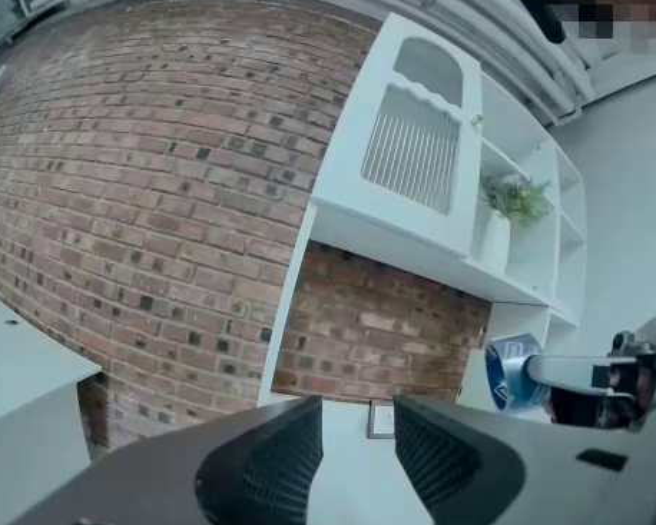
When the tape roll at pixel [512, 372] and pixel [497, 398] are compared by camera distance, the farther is pixel [497, 398].
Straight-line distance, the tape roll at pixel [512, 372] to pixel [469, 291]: 565 millimetres.
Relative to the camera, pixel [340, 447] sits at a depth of 447 millimetres.
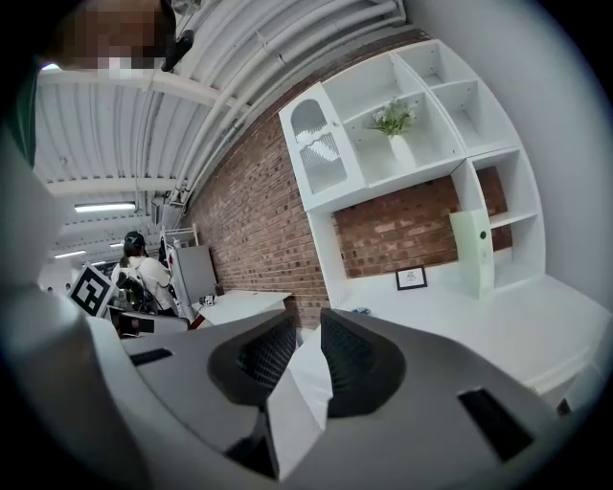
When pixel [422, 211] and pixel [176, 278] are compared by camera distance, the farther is pixel [176, 278].
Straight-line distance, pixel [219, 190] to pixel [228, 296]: 1456 millimetres.
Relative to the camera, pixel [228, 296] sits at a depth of 1590 millimetres.
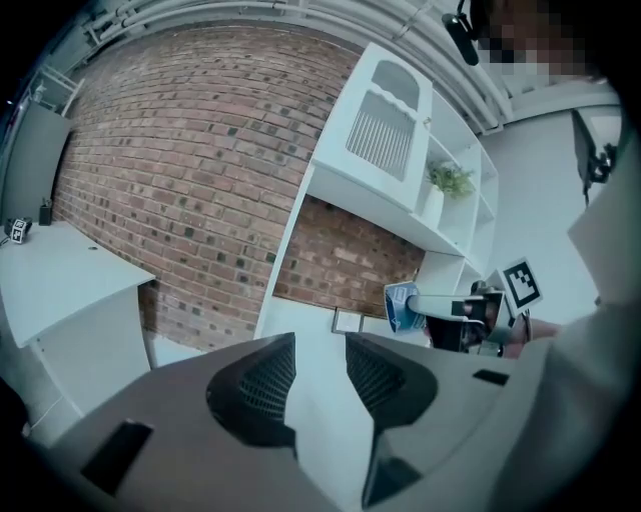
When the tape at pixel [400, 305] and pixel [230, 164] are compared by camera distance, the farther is pixel [230, 164].
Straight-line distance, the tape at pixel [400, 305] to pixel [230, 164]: 756 millimetres.
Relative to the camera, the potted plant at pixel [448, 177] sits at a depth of 440 millimetres.
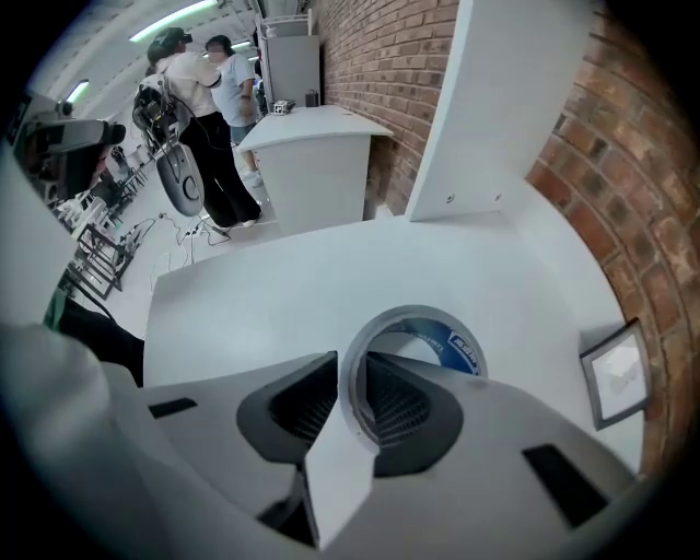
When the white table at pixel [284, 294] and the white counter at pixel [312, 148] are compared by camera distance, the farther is the white counter.
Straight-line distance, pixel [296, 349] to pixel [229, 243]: 1352 millimetres.
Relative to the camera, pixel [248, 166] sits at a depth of 1549 millimetres.
